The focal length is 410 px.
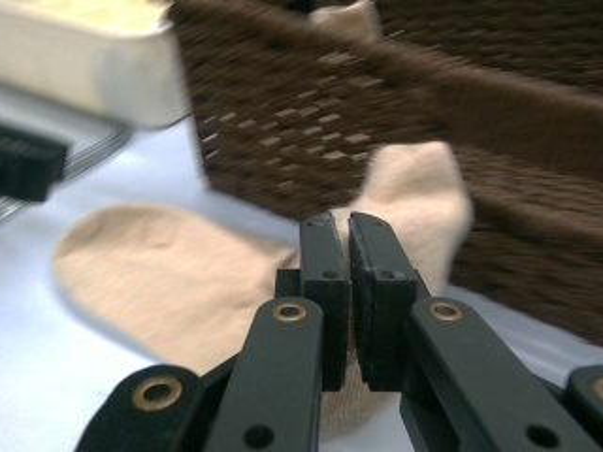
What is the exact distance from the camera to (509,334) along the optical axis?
0.196 m

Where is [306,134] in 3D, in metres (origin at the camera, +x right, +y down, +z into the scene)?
(0.003, -0.046, 0.208)

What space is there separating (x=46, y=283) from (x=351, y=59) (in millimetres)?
188

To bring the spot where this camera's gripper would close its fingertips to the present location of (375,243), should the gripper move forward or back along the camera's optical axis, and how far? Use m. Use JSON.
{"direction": "back", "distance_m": 0.026}

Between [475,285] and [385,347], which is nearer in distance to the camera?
[385,347]

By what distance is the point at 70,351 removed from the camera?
18.4 cm

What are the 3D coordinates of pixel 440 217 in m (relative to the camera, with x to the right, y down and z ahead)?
(0.037, -0.002, 0.108)

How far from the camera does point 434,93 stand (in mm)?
156

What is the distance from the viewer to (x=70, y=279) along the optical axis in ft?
0.677

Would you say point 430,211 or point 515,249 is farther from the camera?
point 515,249

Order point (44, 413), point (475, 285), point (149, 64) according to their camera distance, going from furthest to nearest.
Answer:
point (149, 64) → point (475, 285) → point (44, 413)

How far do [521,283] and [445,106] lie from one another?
9.7 cm

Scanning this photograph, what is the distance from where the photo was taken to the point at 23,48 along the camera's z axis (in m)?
0.336

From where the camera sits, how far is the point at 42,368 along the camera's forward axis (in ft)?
0.584

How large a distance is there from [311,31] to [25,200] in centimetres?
14.6

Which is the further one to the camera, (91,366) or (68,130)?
(68,130)

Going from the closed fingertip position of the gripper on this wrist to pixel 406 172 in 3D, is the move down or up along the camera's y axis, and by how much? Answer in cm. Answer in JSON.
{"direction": "up", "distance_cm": 2.4}

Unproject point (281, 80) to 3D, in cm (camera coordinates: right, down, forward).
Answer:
(-0.9, -6.9, 19.2)

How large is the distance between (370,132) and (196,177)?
14.6 cm

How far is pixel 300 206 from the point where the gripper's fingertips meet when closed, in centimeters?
13.1

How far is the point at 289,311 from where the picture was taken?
0.072 m

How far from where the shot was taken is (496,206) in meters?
0.173

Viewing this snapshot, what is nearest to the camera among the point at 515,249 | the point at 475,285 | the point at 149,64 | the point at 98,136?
the point at 515,249

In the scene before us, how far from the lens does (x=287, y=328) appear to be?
0.218 feet

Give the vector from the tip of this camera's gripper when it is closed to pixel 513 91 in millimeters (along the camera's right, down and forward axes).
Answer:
(63, -55, 28)

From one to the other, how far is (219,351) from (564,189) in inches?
10.06

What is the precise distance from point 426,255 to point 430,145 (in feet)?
0.115
